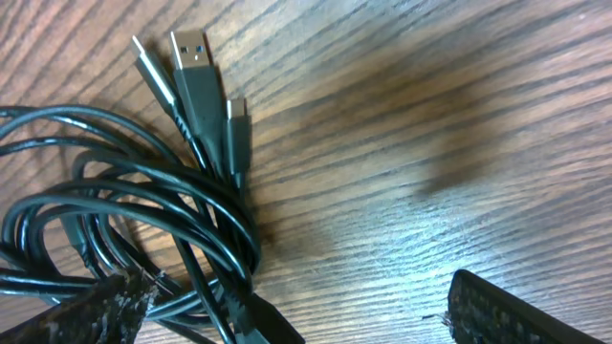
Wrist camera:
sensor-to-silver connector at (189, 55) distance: 4.6 in.
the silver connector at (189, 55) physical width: 0.5 in.
